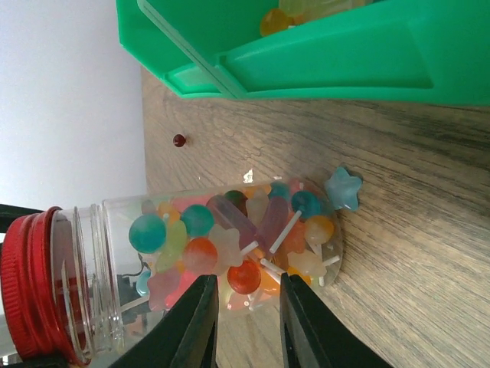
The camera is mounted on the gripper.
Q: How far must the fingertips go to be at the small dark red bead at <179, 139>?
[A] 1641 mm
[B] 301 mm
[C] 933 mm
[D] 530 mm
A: B
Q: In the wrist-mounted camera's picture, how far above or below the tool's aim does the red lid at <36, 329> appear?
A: 9 mm down
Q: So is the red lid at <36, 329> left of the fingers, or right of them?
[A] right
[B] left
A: B
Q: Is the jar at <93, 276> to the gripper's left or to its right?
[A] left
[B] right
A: A
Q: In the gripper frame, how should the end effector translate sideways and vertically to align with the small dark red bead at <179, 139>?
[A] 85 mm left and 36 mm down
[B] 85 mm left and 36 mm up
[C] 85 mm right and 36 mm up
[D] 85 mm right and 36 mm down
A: A
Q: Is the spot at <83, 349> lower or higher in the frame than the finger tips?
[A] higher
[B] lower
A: B
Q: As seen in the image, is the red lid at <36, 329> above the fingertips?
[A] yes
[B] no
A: B
